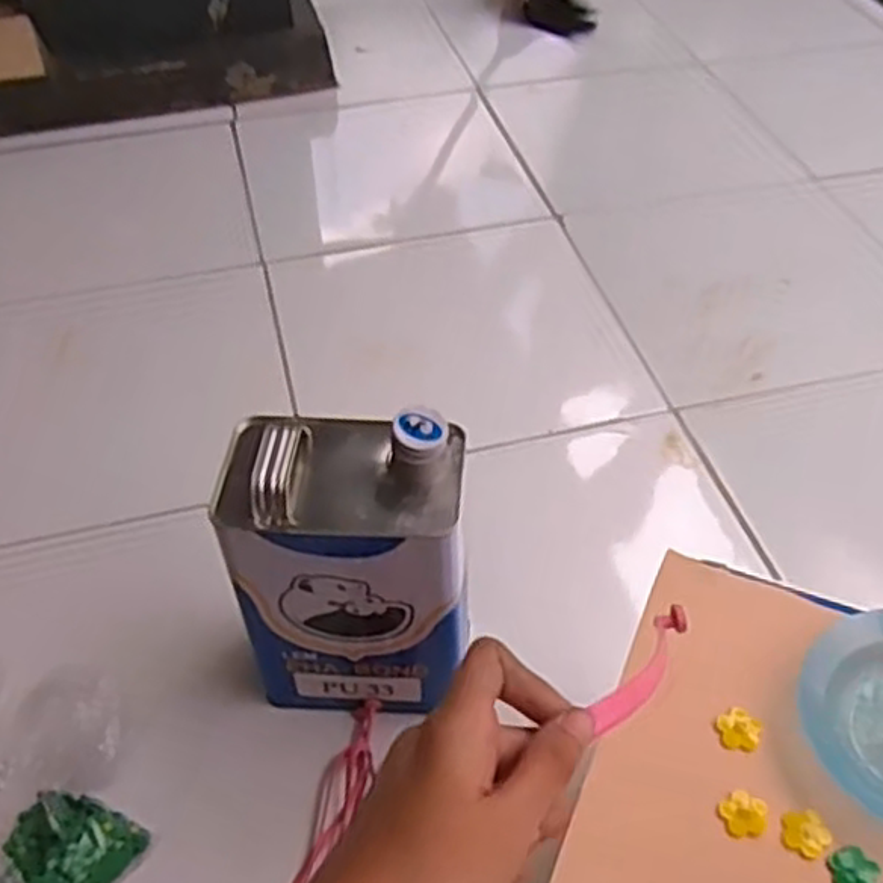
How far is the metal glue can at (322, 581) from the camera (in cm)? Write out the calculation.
Opposite edges: (338, 418), (338, 708)
Physical size ≈ 22.1 cm
Size in pixels = 708 − 418 = 290 px
Focal length ≈ 950 px
Distance = focal length × physical size / size in pixels = 950 × 22.1 / 290 = 72.4 cm
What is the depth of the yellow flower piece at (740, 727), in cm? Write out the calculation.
Opposite edges: (713, 729), (761, 729)
Physical size ≈ 2.6 cm
Size in pixels = 761 − 713 = 48 px
Distance = focal length × physical size / size in pixels = 950 × 2.6 / 48 = 51.5 cm
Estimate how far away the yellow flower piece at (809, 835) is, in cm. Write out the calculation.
Opposite edges: (780, 837), (832, 837)
Physical size ≈ 2.6 cm
Size in pixels = 832 − 780 = 52 px
Distance = focal length × physical size / size in pixels = 950 × 2.6 / 52 = 47.5 cm
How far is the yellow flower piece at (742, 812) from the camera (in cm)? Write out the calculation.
Opposite edges: (716, 812), (768, 812)
Physical size ≈ 2.7 cm
Size in pixels = 768 − 716 = 52 px
Distance = focal length × physical size / size in pixels = 950 × 2.7 / 52 = 49.3 cm
